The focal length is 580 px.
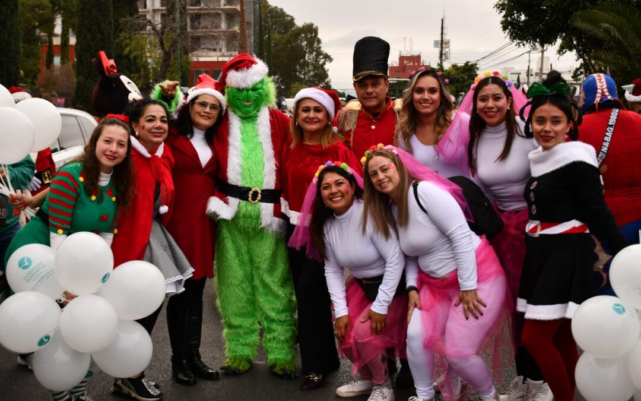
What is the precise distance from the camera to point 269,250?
4.14 m

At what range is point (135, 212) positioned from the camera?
3586mm

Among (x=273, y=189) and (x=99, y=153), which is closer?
(x=99, y=153)

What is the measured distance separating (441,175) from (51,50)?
1689 inches

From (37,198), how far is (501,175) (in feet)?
9.37

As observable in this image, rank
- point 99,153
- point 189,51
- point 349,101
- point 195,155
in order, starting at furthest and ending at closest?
point 189,51, point 349,101, point 195,155, point 99,153

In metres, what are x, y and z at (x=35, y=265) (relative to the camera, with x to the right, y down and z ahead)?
(-1.50, 0.34, 3.08)

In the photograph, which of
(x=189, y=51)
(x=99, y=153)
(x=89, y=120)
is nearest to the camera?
(x=99, y=153)

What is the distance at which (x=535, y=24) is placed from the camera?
18250 millimetres

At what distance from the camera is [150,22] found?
67.1ft

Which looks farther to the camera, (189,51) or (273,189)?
(189,51)

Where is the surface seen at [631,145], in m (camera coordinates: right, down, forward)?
(1.92, -0.34, 3.61)

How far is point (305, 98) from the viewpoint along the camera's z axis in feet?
13.4

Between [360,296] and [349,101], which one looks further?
[349,101]

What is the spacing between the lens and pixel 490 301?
3.36m

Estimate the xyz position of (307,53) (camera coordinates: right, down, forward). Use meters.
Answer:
(-1.43, -15.78, 62.69)

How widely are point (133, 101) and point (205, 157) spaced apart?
627 millimetres

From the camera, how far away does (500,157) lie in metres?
3.57

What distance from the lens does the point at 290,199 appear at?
4.15 metres

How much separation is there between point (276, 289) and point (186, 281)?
64cm

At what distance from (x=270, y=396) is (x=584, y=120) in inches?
107

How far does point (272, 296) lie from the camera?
421cm

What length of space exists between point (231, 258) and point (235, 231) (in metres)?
0.19
